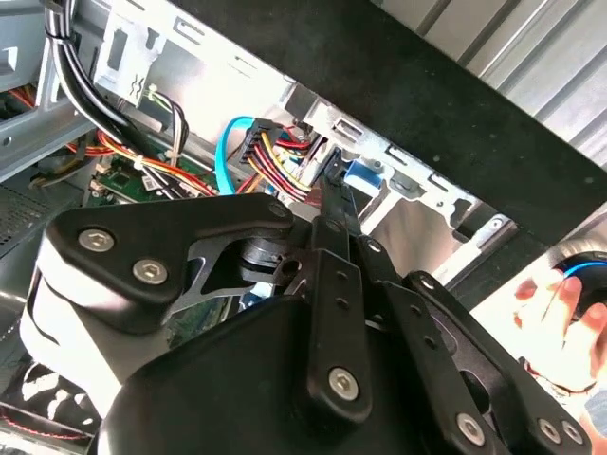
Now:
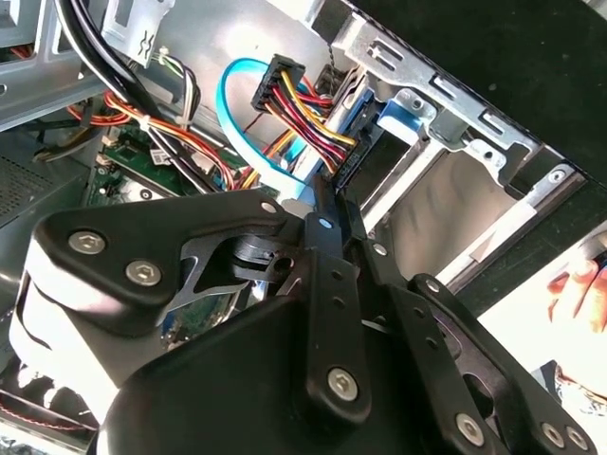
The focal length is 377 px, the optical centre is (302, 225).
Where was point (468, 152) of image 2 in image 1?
[422, 201]
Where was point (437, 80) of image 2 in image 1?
[392, 150]
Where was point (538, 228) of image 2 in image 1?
[482, 266]
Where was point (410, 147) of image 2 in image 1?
[373, 198]
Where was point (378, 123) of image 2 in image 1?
[345, 179]
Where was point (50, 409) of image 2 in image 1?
[54, 419]
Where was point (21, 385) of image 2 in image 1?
[25, 398]
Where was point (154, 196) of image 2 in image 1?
hidden
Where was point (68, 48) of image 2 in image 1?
[65, 95]
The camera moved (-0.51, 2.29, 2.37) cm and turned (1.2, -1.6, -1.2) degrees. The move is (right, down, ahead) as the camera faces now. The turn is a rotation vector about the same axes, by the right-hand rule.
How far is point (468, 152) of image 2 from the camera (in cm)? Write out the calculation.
Same point in image 1: (422, 201)
Lens distortion: small
Without the rotation = (422, 201) rotated by (-1.2, 1.6, 1.2) degrees = (434, 211)
Parallax in y = 211 - 152 = 59 px
Pixels from centre = 211 - 225 = -14 px
Depth = (focal length * move down - pixels from centre * move ahead) / parallax = (377 * 2.29 - (-14) * 2.37) / 59 = (863.33 - (-33.18)) / 59 = 896.51 / 59 = 15.2 cm
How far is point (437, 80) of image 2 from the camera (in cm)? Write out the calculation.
Same point in image 1: (392, 150)
Lens distortion: small
Without the rotation = (392, 150) rotated by (-1.2, 1.6, 1.2) degrees = (404, 160)
Parallax in y = 160 - 80 = 80 px
Pixels from centre = 160 - 225 = -65 px
Depth = (focal length * move down - pixels from centre * move ahead) / parallax = (377 * 2.29 - (-65) * 2.37) / 80 = (863.33 - (-154.05)) / 80 = 1017.38 / 80 = 12.7 cm
